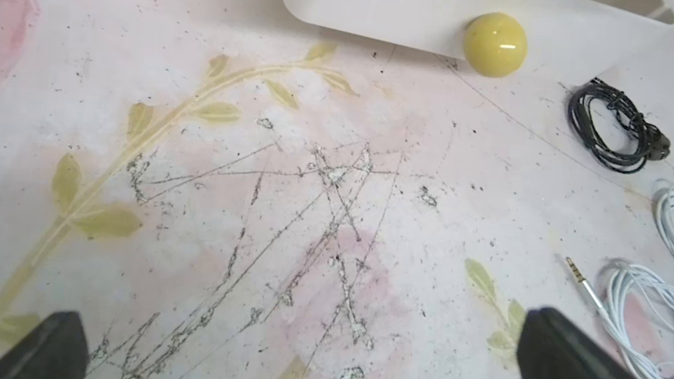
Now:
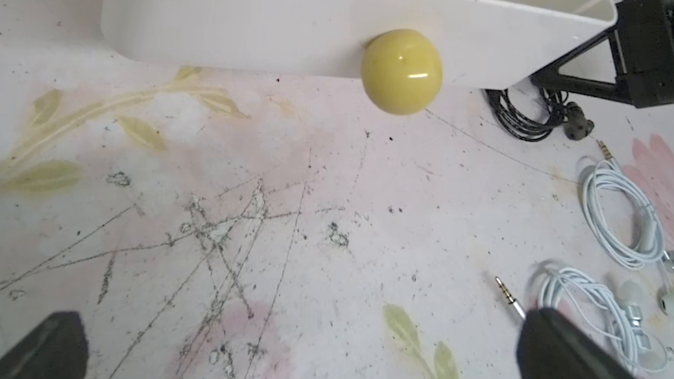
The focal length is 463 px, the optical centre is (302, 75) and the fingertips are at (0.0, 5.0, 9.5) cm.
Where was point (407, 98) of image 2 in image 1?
[498, 63]
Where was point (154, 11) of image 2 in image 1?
out of view
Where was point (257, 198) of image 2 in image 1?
[364, 156]
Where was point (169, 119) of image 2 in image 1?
[300, 87]
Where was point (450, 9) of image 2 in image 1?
out of view
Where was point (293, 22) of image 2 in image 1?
out of view
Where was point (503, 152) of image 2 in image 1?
[577, 160]
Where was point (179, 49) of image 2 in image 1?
[340, 15]
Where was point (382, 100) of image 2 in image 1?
[478, 64]
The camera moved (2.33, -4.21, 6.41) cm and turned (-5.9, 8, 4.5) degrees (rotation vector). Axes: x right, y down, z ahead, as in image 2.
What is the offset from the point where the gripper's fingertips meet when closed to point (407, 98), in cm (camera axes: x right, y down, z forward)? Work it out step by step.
Same point in image 1: (498, 63)
Lens distortion: small
With the camera's turn undone = (498, 63) rotated by (5.9, -8, -4.5) degrees = (424, 4)
Disparity in y = 4 - 98 = -94 px
Pixels from centre = 4 - 75 = -71 px
Depth = (focal length * move down - pixels from centre * move ahead) / disparity = (463 * (-4.21) - (-71) * 6.41) / (-94) = (-1949.23 - (-455.11)) / (-94) = -1494.12 / (-94) = 15.9 cm
Right of the camera = (x - centre x) * depth / focal length = (407 - 302) * 15.9 / 463 = 3.6 cm
Down from the camera = (y - centre y) * depth / focal length = (98 - 75) * 15.9 / 463 = 0.8 cm
Offset = (right, down, depth) - fingertips = (3.6, 0.8, 15.9) - (0.0, 5.0, 9.5) = (3.6, -4.2, 6.4) cm
Between the fingers? no
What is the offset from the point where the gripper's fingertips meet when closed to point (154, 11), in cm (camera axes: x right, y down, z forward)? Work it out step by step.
Same point in image 1: out of view, so can't triangulate
Depth by eye: about 13.4 cm
Right of the camera: about -4.3 cm
Down from the camera: about -1.7 cm
Offset = (right, down, depth) - fingertips = (-4.3, -1.7, 13.4) - (0.0, 5.0, 9.5) = (-4.3, -6.7, 3.9) cm
Between the fingers? no
